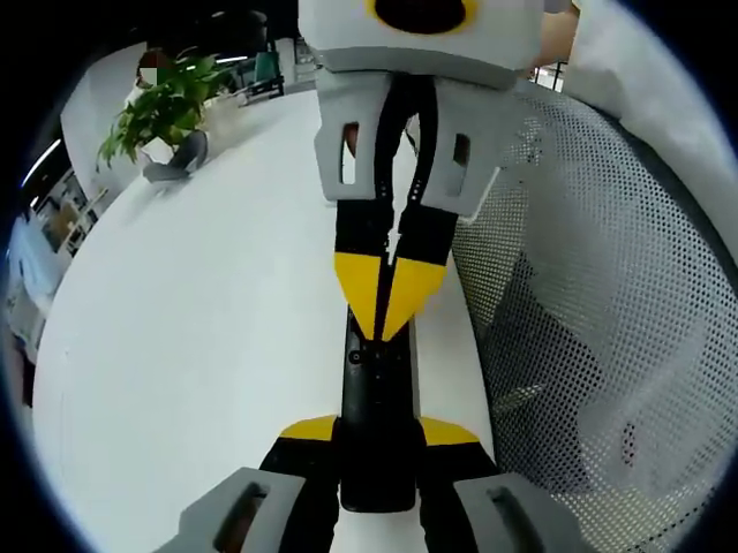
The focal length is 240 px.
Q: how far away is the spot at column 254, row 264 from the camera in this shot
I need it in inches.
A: 7.8
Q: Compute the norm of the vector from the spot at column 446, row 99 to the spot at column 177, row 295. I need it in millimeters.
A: 265
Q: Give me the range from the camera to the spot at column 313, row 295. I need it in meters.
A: 0.178
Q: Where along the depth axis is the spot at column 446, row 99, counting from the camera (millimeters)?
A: 66
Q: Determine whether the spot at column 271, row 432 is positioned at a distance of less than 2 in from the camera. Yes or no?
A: no
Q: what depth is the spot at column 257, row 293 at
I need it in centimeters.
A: 18.0
